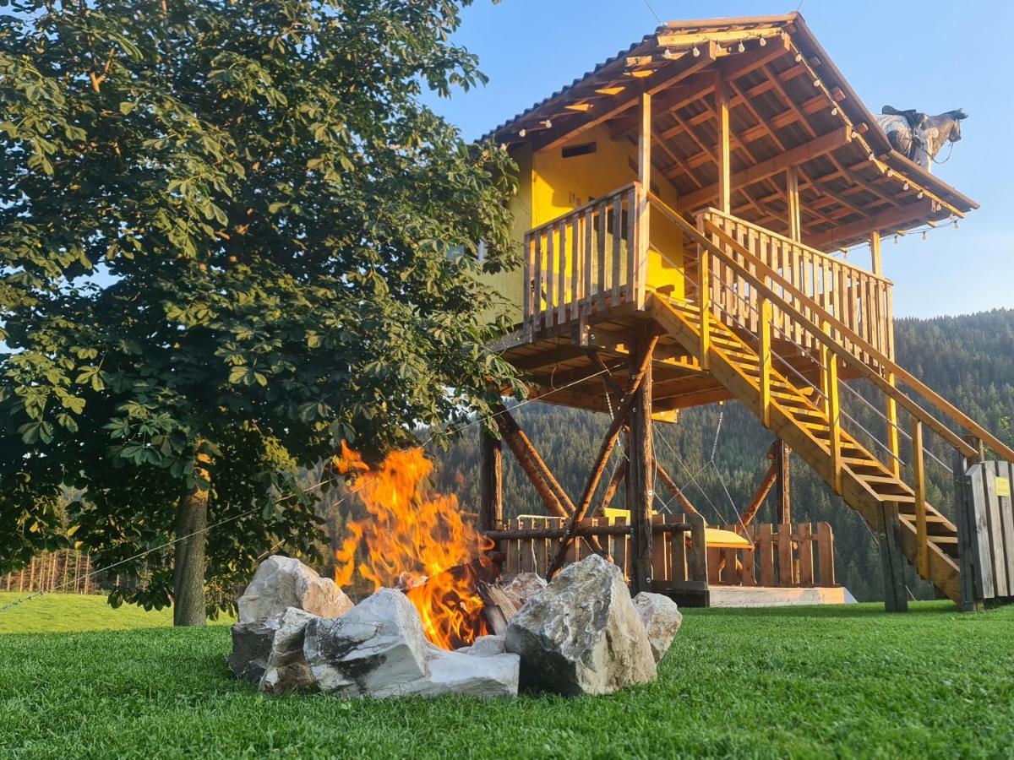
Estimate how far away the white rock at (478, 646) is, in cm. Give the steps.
Endpoints: (456, 651), (504, 645)
Actual size ≈ 25.4 cm
Size in the image = √((504 - 456)² + (651 - 645)²) = 48 px
Focal length ≈ 880 px
Distance from the camera = focal length · actual size / size in the image = 880 · 25.4 / 48 = 465.7 cm
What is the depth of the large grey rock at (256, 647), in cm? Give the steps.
Endpoints: (272, 618), (255, 684)
Actual size ≈ 35.1 cm
Size in the image = √((272 - 255)² + (684 - 618)²) = 68 px
Distance from the camera = focal length · actual size / size in the image = 880 · 35.1 / 68 = 454.2 cm
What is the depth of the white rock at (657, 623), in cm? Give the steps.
Endpoints: (640, 592), (664, 657)
Actual size ≈ 37.4 cm
Size in the image = √((664 - 640)² + (657 - 592)²) = 69 px
Distance from the camera = focal length · actual size / size in the image = 880 · 37.4 / 69 = 477.0 cm
